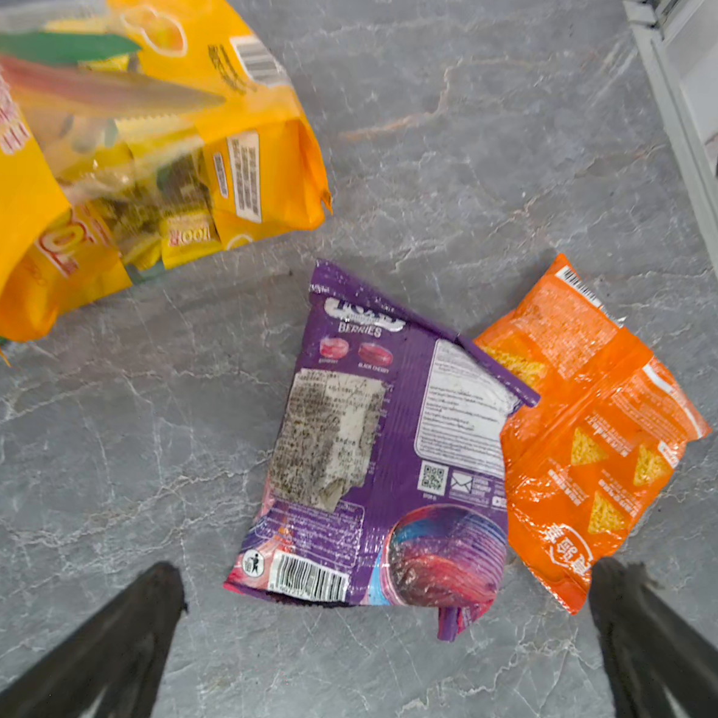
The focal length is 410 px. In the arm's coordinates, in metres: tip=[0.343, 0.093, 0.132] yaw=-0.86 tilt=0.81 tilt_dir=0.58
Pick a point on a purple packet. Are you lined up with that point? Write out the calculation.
Purple packet: at (384, 455)
Spot straight below the gripper: (350, 548)
Gap right in the image ≈ 0.015 m
Gap up in the image ≈ 0.036 m
Image right, in the arm's axes = (cos(yaw), sin(yaw)) = (cos(-0.86), sin(-0.86)) = (0.652, -0.758)
Image up, in the arm's axes = (-sin(yaw), cos(yaw)) = (0.758, 0.652)
Move = gap right · image right + gap up · image up = 0.015 · (0.652, -0.758) + 0.036 · (0.758, 0.652) = (0.037, 0.012) m
New position = tip + move = (0.343, 0.093) + (0.037, 0.012) = (0.380, 0.105) m
Distance to move = √(0.037² + 0.012²) = 0.039 m
Lined up (within 0.02 m)? 0.039 ≥ 0.02, so no
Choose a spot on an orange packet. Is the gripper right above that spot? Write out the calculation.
Orange packet: at (599, 443)
Spot straight below the gripper: (350, 548)
Gap right in the image ≈ 0.138 m
Gap up in the image ≈ 0.046 m
Image right, in the arm's axes = (cos(yaw), sin(yaw)) = (cos(-0.86), sin(-0.86)) = (0.652, -0.758)
Image up, in the arm's axes = (-sin(yaw), cos(yaw)) = (0.758, 0.652)
Move = gap right · image right + gap up · image up = 0.138 · (0.652, -0.758) + 0.046 · (0.758, 0.652) = (0.125, -0.075) m
New position = tip + move = (0.343, 0.093) + (0.125, -0.075) = (0.468, 0.018) m
Distance to move = √(0.125² + (-0.075)²) = 0.146 m
Lined up (within 0.02 m)? 0.146 ≥ 0.02, so no
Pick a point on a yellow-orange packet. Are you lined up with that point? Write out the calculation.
Yellow-orange packet: at (100, 159)
Spot straight below the gripper: (350, 548)
Gap right in the image ≈ -0.096 m
Gap up in the image ≈ 0.126 m
Image right, in the arm's axes = (cos(yaw), sin(yaw)) = (cos(-0.86), sin(-0.86)) = (0.652, -0.758)
Image up, in the arm's axes = (-sin(yaw), cos(yaw)) = (0.758, 0.652)
Move = gap right · image right + gap up · image up = -0.096 · (0.652, -0.758) + 0.126 · (0.758, 0.652) = (0.033, 0.155) m
New position = tip + move = (0.343, 0.093) + (0.033, 0.155) = (0.376, 0.248) m
Distance to move = √(0.033² + 0.155²) = 0.158 m
Lined up (within 0.02 m)? 0.158 ≥ 0.02, so no
